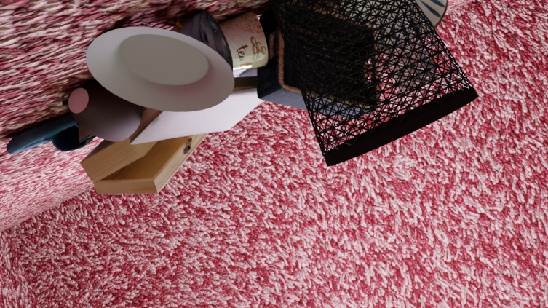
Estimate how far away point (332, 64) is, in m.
0.993
